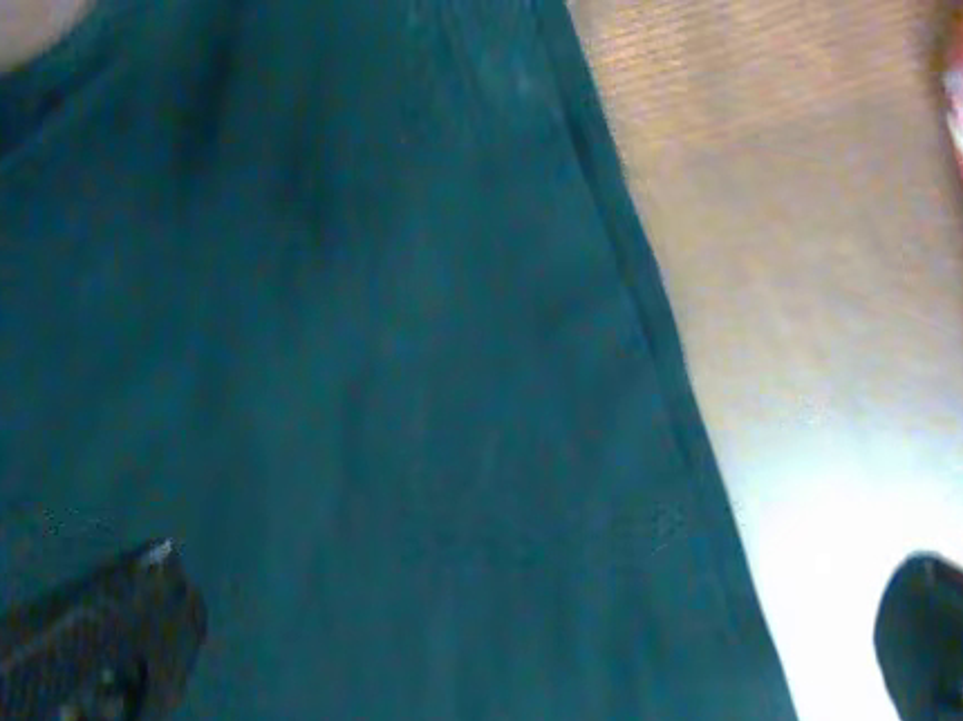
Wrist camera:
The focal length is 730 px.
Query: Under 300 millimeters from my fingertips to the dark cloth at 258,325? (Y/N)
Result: Y
